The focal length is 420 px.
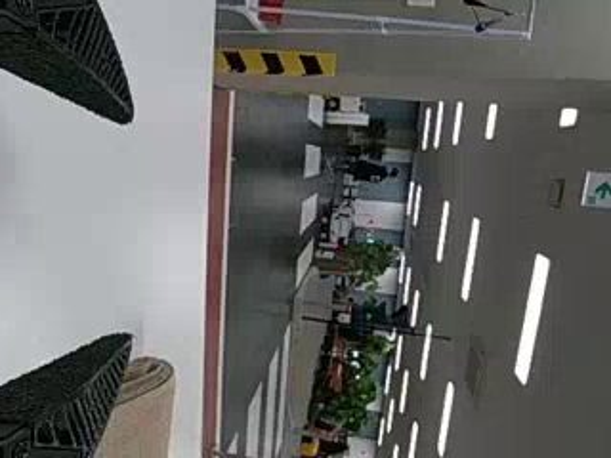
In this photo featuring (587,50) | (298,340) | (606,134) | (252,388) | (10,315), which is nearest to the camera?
(10,315)

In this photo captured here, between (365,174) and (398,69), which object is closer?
(398,69)

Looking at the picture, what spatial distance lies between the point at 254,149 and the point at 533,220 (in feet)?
9.412

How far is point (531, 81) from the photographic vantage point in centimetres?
186.5

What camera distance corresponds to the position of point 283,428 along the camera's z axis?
6.675 m

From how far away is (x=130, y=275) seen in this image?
364 mm

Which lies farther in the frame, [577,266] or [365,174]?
[365,174]

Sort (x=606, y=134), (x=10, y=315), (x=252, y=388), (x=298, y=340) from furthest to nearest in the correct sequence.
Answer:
1. (x=298, y=340)
2. (x=252, y=388)
3. (x=606, y=134)
4. (x=10, y=315)

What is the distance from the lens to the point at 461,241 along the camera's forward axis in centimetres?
701.4

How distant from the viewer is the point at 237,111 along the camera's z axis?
127.74 inches

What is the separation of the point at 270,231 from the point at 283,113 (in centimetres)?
137.5

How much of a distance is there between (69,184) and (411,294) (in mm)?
11486

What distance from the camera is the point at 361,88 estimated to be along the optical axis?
233.1 centimetres

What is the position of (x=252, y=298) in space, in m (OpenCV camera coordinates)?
(-0.544, 0.722, 4.285)

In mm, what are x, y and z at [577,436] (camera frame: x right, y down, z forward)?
(1950, 1487, 2975)

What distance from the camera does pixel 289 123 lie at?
16.815ft

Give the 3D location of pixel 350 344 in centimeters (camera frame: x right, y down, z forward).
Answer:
(130.4, 336.5, 1207.9)

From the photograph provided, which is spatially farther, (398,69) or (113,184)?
(398,69)

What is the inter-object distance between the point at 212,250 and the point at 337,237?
21.887ft

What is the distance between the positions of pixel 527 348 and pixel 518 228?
1.326m

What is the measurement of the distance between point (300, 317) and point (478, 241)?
304.6cm

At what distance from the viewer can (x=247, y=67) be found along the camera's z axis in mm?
2034

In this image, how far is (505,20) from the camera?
1793 millimetres
